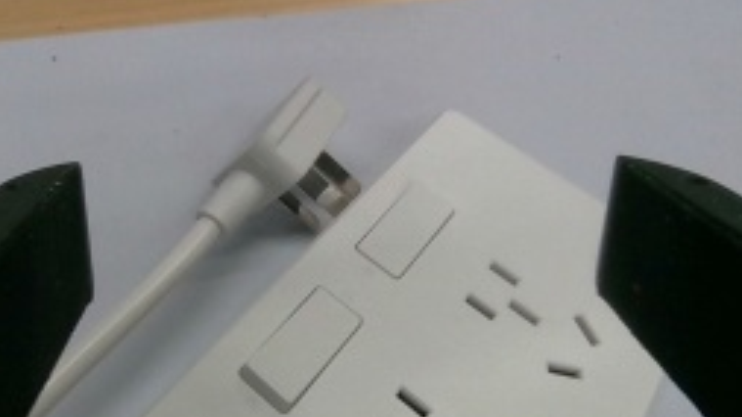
Question: Which way could the switch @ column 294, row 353 slide in the image and risk hitting the power strip, left or right?
Answer: right

Question: To put a marker next to the power strip on the side farthest from the switch, should it go on the left or right of the power strip in the photo?
Answer: right

